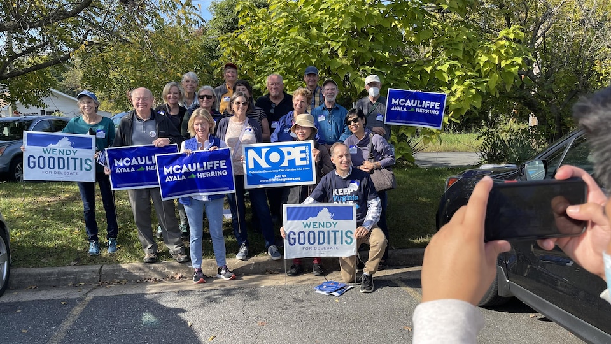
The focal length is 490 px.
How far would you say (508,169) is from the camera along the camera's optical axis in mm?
5082

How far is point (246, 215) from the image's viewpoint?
7863 mm

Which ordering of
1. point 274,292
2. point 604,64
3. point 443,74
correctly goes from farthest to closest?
point 604,64, point 443,74, point 274,292

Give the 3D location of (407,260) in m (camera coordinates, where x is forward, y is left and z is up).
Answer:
(6.47, -1.34, -1.16)

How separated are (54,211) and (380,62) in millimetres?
5537

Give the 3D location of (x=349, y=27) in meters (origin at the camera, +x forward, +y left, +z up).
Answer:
(6.32, -0.56, 1.85)

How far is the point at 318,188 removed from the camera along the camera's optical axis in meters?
5.70

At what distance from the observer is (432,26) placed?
23.1 ft

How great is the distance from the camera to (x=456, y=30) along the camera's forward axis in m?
6.83

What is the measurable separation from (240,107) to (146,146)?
1.28m

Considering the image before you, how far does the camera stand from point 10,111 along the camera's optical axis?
44250mm

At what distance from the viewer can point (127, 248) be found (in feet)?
21.3

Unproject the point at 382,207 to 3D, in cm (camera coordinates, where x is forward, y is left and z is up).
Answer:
(631, -99, -45)

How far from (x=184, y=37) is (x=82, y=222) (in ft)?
11.1

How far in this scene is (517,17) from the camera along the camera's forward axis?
10906 millimetres

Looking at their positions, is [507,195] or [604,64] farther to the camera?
[604,64]

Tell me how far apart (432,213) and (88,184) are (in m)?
5.08

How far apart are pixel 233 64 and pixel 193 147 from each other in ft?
6.61

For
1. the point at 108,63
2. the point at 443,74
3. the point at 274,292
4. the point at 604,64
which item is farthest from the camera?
the point at 604,64

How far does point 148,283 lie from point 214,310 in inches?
54.5

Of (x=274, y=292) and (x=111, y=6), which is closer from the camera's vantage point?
(x=274, y=292)

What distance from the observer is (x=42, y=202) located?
8.37m

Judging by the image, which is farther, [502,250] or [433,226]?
[433,226]
